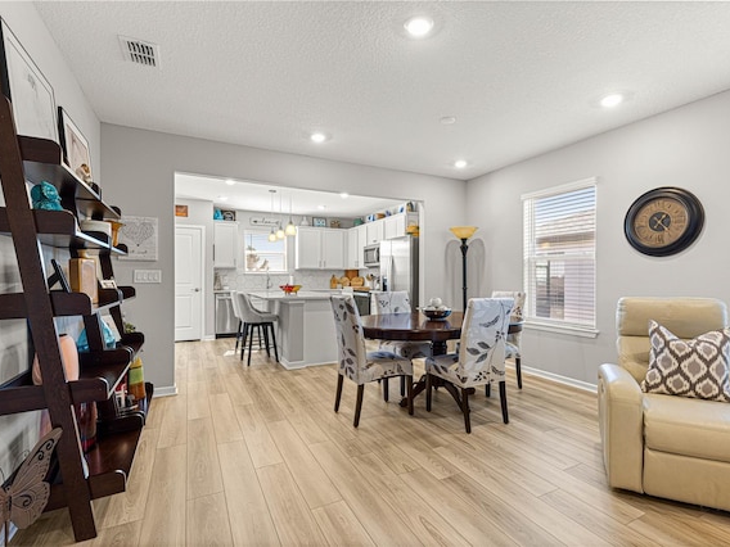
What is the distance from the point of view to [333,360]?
4918mm

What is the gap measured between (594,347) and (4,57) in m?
4.51

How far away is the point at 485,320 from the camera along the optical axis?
266 cm

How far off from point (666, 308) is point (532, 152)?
7.67ft

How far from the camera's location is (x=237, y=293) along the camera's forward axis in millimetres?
5110

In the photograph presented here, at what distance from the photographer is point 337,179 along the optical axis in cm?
453

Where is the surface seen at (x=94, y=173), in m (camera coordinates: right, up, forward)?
(-2.27, 0.84, 3.31)

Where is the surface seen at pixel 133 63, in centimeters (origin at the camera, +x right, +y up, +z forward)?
(-150, 137, 255)

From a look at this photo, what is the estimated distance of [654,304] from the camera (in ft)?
8.08

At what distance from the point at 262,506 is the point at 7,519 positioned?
1.02 metres

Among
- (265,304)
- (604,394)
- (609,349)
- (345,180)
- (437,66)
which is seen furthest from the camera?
(265,304)

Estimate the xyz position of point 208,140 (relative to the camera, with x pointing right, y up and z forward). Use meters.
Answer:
(-1.56, 1.34, 3.90)

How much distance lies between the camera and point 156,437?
8.93ft

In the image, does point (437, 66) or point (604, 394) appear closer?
point (604, 394)

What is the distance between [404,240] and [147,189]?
3410 millimetres

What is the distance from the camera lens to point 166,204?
3.72 meters

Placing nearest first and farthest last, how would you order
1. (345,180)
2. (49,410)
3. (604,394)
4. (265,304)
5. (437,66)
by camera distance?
(49,410) → (604,394) → (437,66) → (345,180) → (265,304)

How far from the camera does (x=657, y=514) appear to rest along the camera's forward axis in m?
1.74

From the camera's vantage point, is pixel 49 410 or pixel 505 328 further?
pixel 505 328

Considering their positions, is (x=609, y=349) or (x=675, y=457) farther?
(x=609, y=349)

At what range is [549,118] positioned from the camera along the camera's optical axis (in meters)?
3.25

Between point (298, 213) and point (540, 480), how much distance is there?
691cm

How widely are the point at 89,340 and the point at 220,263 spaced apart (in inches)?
208
